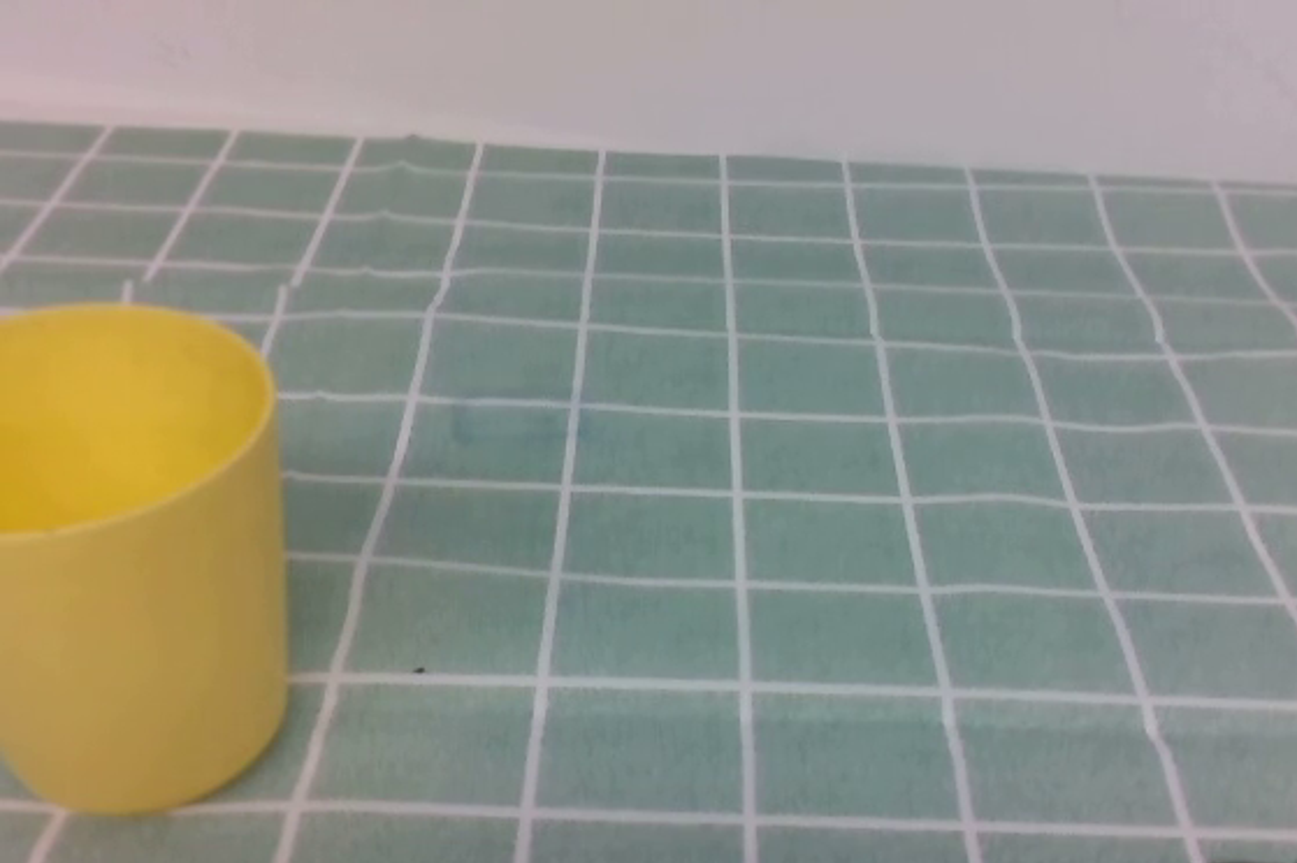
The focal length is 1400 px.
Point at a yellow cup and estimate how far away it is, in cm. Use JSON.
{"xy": [133, 560], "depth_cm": 24.7}
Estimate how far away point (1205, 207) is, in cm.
56.7
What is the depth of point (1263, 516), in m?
0.411
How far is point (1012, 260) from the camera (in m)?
0.525
